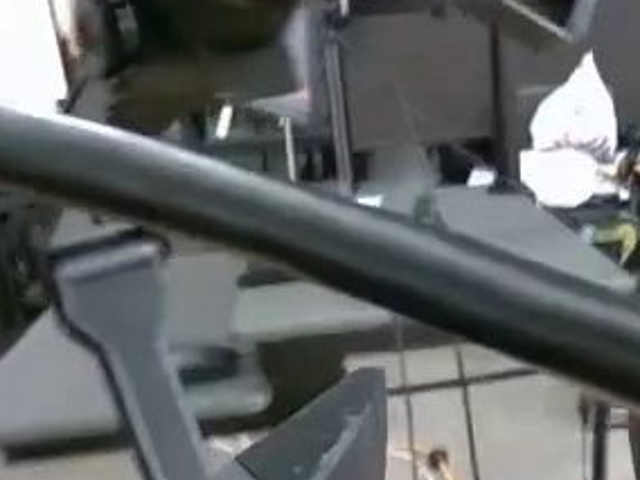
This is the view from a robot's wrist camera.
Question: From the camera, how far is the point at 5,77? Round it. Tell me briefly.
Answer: The point at 5,77 sits 2.8 m from the camera.

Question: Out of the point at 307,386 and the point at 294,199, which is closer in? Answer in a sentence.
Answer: Weighing the point at 307,386 against the point at 294,199 for camera distance, the nearer is the point at 294,199.

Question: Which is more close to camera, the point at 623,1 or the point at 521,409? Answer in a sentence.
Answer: Depth-wise, of the point at 623,1 and the point at 521,409, the nearer is the point at 521,409.

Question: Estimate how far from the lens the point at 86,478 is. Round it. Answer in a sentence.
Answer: The estimated depth of the point at 86,478 from the camera is 2.4 m.

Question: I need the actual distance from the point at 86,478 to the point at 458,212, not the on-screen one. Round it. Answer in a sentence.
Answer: The Euclidean distance from the point at 86,478 to the point at 458,212 measures 1.8 m.

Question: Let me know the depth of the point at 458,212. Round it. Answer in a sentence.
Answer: The distance between the camera and the point at 458,212 comes out to 1.1 m.

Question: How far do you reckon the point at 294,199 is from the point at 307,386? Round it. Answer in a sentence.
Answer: A straight line from the point at 294,199 to the point at 307,386 would be 0.8 m long.

